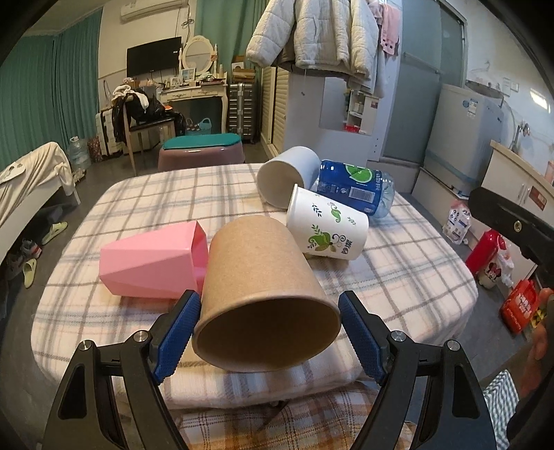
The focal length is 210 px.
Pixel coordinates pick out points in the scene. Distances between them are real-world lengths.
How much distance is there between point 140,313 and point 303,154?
0.954 feet

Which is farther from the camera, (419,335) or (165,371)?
(419,335)

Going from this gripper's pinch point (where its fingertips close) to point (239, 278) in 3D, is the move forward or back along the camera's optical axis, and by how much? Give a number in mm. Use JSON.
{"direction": "back", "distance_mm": 31}

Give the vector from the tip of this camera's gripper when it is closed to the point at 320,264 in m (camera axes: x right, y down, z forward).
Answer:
(0.055, -0.005, 0.092)

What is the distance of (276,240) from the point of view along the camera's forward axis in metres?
0.131

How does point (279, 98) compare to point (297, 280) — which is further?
point (279, 98)

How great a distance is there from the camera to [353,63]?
0.702m

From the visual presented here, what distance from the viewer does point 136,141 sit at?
5.939 feet

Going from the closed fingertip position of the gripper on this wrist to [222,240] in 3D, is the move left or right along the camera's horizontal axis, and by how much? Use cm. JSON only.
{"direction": "left", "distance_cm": 3.2}

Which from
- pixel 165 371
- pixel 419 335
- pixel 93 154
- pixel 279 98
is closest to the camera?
pixel 165 371

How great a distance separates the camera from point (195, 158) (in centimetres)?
66.9

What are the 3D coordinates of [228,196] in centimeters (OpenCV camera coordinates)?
(-6.3, -6.2, 32.1)

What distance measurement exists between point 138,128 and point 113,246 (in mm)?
1763

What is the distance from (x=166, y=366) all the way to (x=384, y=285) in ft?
0.692

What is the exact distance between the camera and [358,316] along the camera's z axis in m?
0.084

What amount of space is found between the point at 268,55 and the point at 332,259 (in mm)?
933

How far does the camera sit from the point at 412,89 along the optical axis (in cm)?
99.7

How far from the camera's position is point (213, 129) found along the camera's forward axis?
7.258 feet

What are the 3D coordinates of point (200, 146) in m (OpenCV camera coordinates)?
(-0.244, -0.323, 0.684)

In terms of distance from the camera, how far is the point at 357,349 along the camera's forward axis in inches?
3.14

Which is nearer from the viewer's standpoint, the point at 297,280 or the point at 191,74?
the point at 297,280

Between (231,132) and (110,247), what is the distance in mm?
2310

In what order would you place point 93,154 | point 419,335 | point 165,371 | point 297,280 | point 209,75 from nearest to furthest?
point 165,371
point 297,280
point 419,335
point 209,75
point 93,154

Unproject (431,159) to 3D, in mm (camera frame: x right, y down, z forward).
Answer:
(1311, -626, 1269)

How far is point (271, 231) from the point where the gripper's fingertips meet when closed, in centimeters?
4.0

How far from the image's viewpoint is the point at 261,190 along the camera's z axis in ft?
0.981

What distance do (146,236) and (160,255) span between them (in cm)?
2.9
